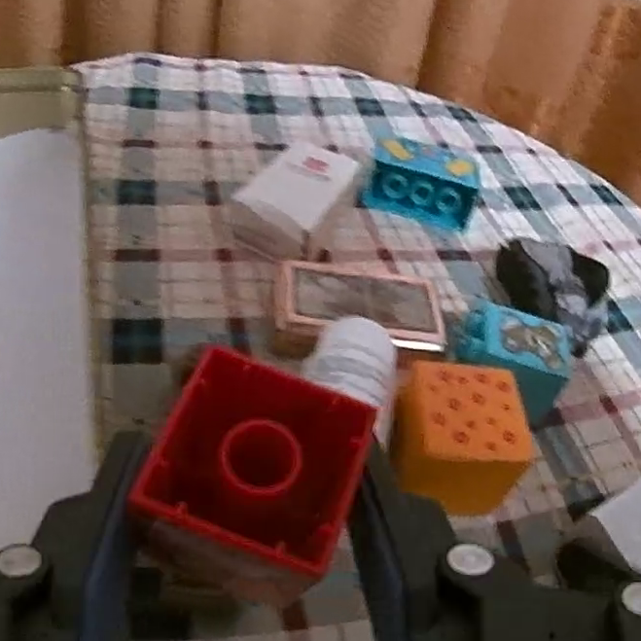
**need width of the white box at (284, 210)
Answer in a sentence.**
The estimated width of the white box at (284, 210) is 4.3 centimeters.

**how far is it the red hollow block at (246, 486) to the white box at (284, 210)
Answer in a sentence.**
The real-world distance between the red hollow block at (246, 486) and the white box at (284, 210) is approximately 20.0 centimeters.

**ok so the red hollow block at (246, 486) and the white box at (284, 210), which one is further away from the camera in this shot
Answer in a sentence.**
In terms of distance to the camera, between the red hollow block at (246, 486) and the white box at (284, 210) the larger belongs to the white box.

